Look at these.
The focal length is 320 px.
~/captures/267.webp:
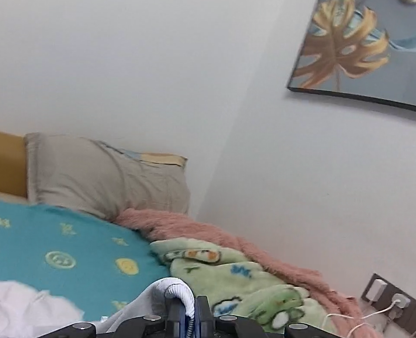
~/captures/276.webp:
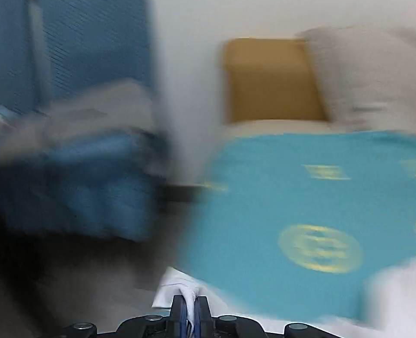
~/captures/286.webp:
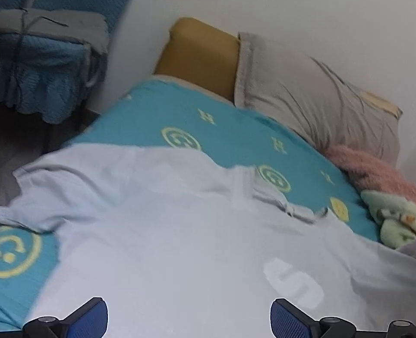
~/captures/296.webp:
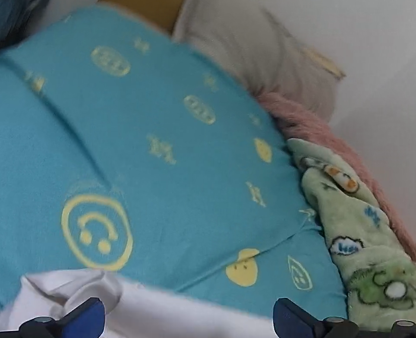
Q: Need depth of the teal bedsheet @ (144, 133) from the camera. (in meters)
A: 0.441 m.
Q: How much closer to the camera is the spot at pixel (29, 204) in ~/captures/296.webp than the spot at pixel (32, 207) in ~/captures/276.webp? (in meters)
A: 0.501 m.
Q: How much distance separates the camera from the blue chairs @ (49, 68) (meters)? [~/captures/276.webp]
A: 0.949 m.
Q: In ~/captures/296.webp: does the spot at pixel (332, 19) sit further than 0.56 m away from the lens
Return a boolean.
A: True
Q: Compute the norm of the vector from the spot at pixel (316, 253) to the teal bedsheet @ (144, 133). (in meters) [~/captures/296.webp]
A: 0.411 m.
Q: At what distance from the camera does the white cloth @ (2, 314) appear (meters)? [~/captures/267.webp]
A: 0.353 m.
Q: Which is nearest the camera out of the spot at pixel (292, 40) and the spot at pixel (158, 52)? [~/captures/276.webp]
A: The spot at pixel (292, 40).
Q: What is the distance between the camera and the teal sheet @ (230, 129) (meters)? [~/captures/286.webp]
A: 0.756 m.
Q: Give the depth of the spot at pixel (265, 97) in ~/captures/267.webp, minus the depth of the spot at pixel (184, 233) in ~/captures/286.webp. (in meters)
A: 1.113 m.
